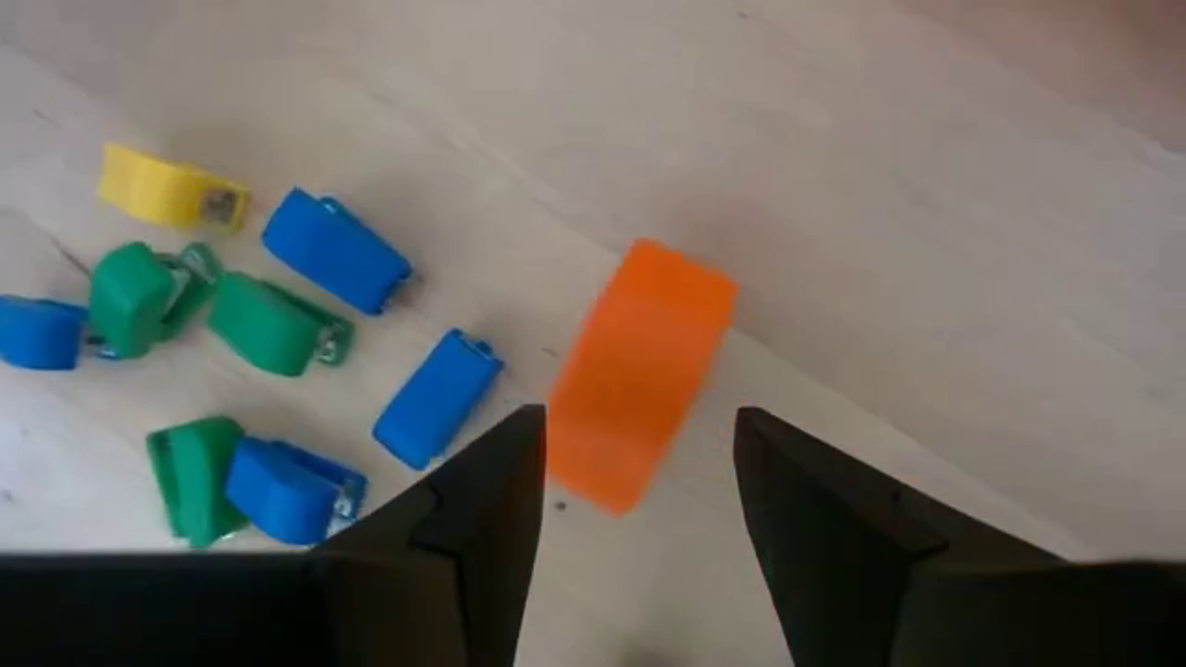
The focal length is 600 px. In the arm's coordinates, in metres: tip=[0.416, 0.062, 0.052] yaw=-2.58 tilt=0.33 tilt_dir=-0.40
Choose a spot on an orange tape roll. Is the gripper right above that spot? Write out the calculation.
Orange tape roll: pixel (638, 371)
Where the gripper would land: (649, 431)
Offset right in the image ≈ -0.002 m
Offset up in the image ≈ 0.012 m
Image right, in the arm's axes = (cos(yaw), sin(yaw)) = (cos(-2.58), sin(-2.58)) = (-0.846, -0.533)
Image up, in the arm's axes = (-sin(yaw), cos(yaw)) = (0.533, -0.846)
Move = offset right × image right + offset up × image up = -0.002 × (-0.846, -0.533) + 0.012 × (0.533, -0.846) = (0.008, -0.009) m
Goal = tip + move = (0.416, 0.062) + (0.008, -0.009) = (0.424, 0.053) m
Distance to move = √(0.008² + (-0.009)²) = 0.012 m
Lined up (within 0.02 m)? 0.012 < 0.02, so yes
